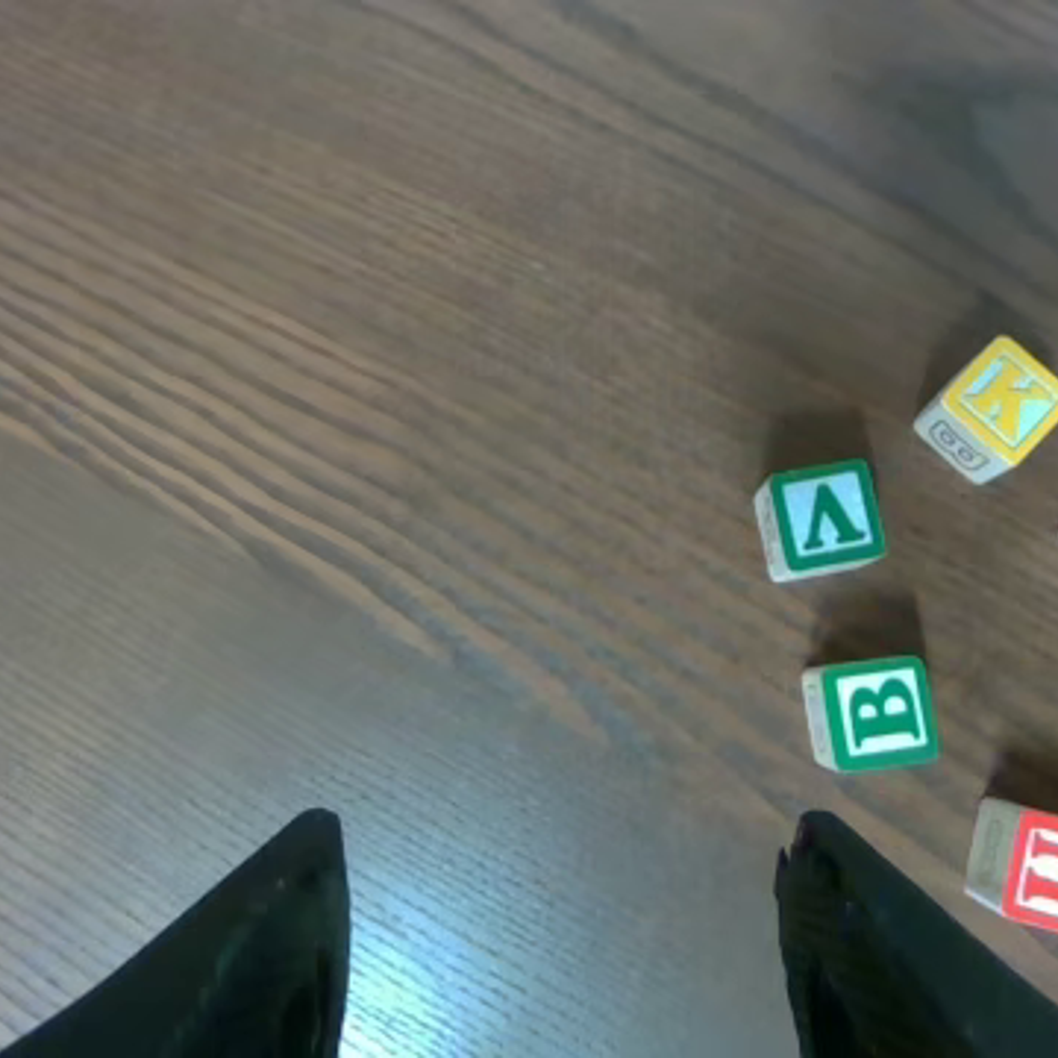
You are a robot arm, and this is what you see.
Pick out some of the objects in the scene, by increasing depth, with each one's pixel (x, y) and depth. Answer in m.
alphabet block: [862, 715], 0.275 m
alphabet block: [815, 521], 0.284 m

